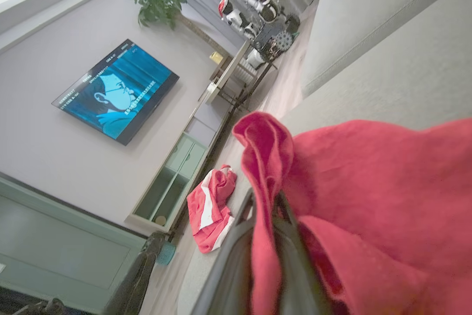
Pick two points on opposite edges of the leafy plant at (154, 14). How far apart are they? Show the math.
Real size ≈ 55.1 cm
Edges: (138, 14), (181, 14)
Size in the image = 181 - 138 = 43 px
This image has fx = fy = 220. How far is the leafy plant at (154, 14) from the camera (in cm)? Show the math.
Distance = focal length * real size / size in the image = 220 * 55.1 / 43 = 281.9 cm
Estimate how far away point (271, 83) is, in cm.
235.2
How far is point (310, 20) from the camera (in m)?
2.463
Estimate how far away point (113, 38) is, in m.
2.462
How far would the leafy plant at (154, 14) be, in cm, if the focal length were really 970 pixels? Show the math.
Distance = focal length * real size / size in the image = 970 * 55.1 / 43 = 1243.0 cm
